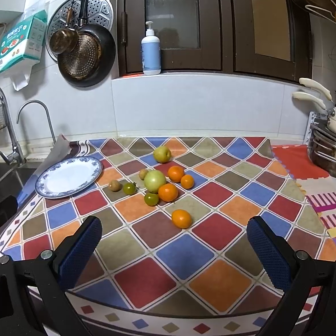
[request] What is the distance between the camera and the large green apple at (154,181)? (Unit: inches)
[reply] 14.6 inches
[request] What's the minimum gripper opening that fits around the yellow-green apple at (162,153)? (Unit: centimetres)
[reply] 5.0 centimetres
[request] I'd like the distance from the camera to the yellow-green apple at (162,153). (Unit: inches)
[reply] 19.1 inches
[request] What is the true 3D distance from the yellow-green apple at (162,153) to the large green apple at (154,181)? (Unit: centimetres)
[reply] 13.3 centimetres
